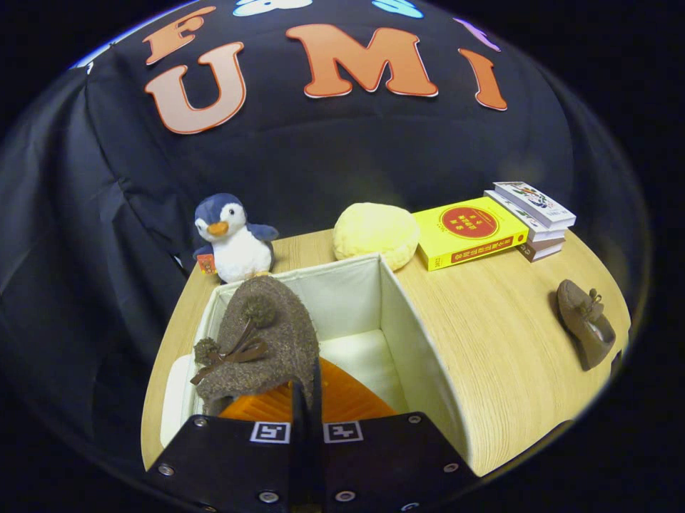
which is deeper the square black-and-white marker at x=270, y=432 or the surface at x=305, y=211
surface at x=305, y=211

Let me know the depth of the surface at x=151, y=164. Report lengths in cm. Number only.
47.7

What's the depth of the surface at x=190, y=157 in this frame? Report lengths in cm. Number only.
50.1

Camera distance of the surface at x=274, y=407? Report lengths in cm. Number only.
8.0

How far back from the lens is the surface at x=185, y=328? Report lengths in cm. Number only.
38.2

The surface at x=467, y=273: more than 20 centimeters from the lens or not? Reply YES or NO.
YES

